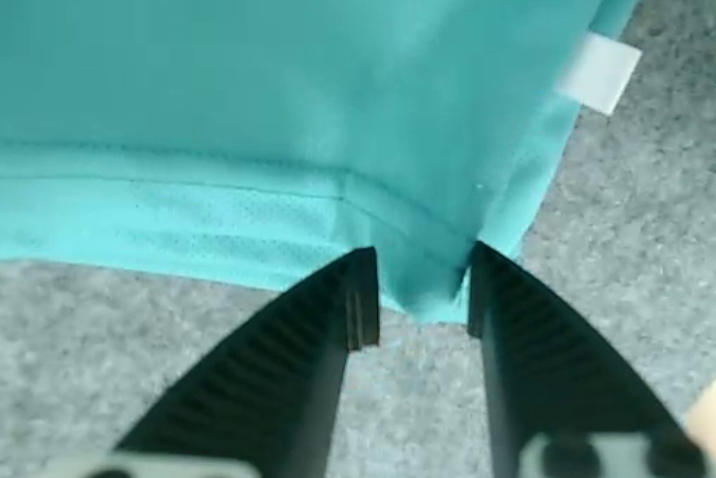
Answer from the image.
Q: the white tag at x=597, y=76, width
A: The width across the white tag at x=597, y=76 works out to 1.3 centimeters.
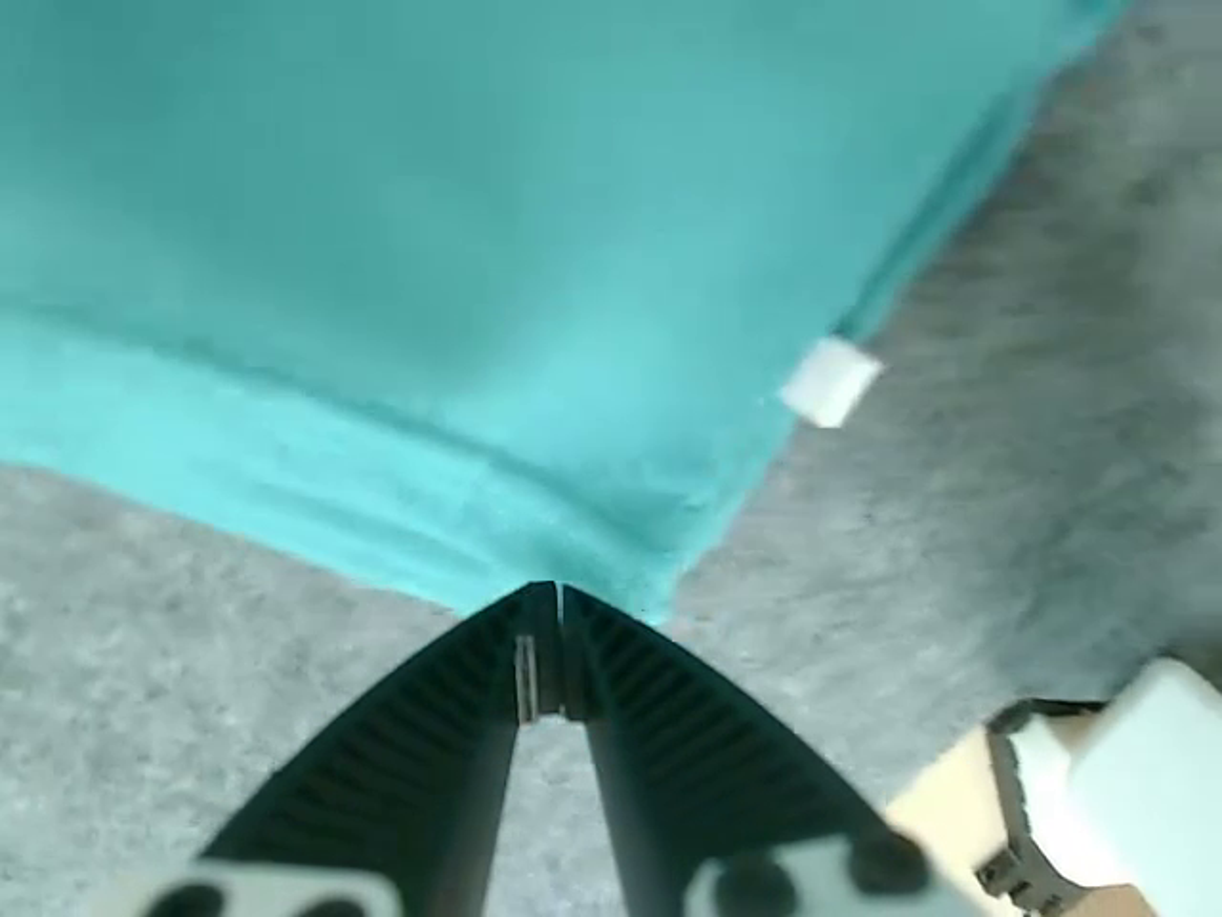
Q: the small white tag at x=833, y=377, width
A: The width across the small white tag at x=833, y=377 works out to 1.4 centimeters.
